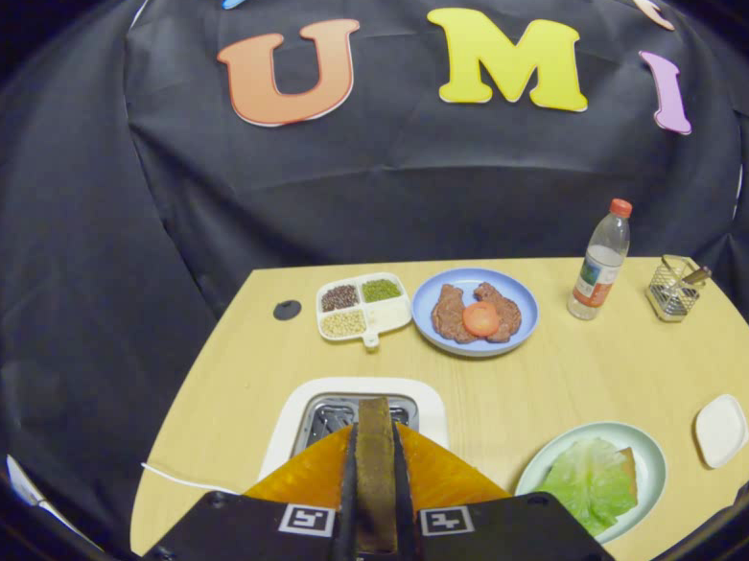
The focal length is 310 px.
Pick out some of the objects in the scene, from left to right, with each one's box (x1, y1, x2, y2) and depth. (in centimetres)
1. white divided tray: [316, 272, 412, 349]; 50.4 cm
2. blue plate: [412, 268, 538, 357]; 56.0 cm
3. brown meat patty: [432, 284, 477, 343]; 48.8 cm
4. tomato slice: [462, 301, 500, 338]; 45.8 cm
5. brown meat patty: [474, 282, 522, 343]; 46.7 cm
6. clear plastic bottle: [568, 199, 632, 320]; 36.0 cm

